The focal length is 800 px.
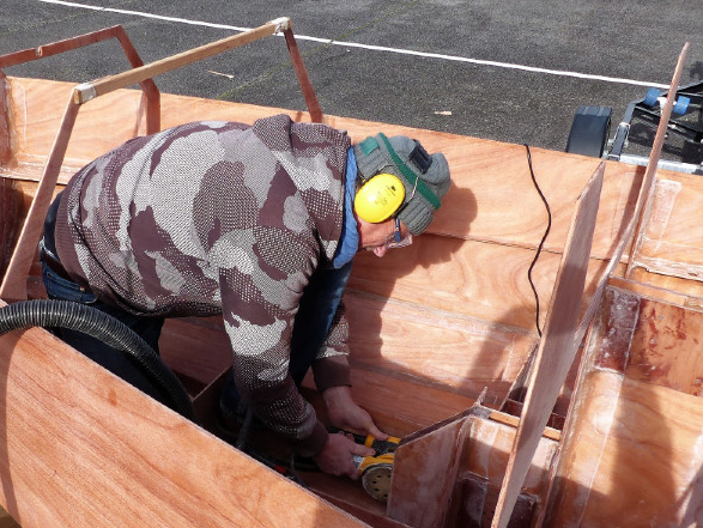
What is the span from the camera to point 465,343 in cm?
359

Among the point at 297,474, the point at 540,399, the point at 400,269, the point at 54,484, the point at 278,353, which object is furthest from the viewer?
the point at 400,269

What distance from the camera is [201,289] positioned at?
8.55 ft

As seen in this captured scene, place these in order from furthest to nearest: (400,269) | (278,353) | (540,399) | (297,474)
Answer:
(400,269) → (297,474) → (278,353) → (540,399)

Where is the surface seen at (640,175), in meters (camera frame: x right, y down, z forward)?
(1.10, -0.34, 3.20)

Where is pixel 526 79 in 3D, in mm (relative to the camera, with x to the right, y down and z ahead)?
(1899, -2014, 9071)

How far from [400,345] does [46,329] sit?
2006 mm

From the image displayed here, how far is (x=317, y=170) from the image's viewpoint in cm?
246

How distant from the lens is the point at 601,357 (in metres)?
2.52

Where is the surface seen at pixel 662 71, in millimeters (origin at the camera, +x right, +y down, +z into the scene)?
(3639, -2259, 9876)

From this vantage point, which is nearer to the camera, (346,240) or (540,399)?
(540,399)

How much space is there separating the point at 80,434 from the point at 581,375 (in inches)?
57.7

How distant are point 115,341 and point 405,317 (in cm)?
194

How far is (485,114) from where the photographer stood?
789 cm

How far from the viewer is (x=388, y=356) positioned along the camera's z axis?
3.69 m

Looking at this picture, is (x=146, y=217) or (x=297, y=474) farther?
(x=297, y=474)

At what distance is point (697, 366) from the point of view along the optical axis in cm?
241

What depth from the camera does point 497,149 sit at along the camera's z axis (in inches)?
131

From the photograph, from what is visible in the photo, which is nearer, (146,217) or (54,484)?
(54,484)

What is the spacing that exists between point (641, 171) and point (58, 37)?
767cm

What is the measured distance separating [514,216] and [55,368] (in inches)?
82.3

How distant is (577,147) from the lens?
464 centimetres

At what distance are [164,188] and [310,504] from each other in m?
1.26
